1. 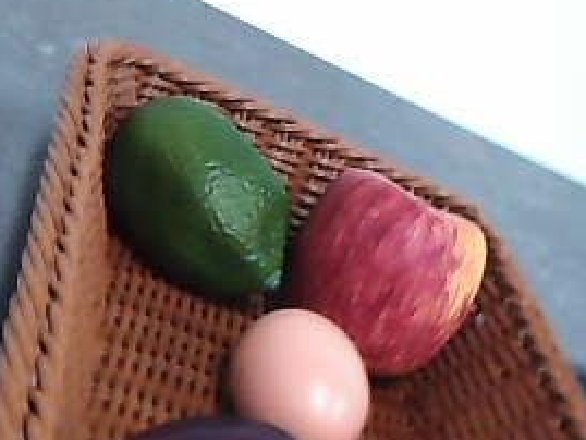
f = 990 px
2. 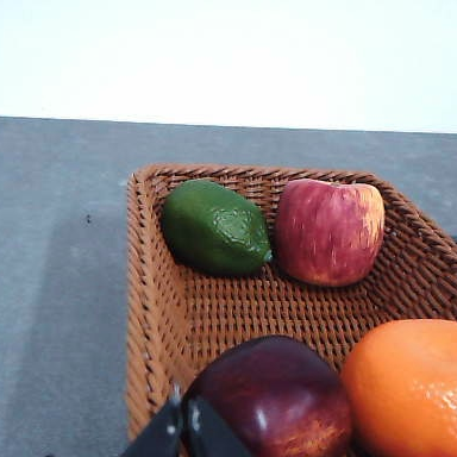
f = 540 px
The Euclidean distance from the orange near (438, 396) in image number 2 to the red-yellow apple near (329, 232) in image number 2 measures 14.6 centimeters.
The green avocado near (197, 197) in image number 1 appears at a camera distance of 34.8 centimeters.
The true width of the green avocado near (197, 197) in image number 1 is 8.1 centimeters.
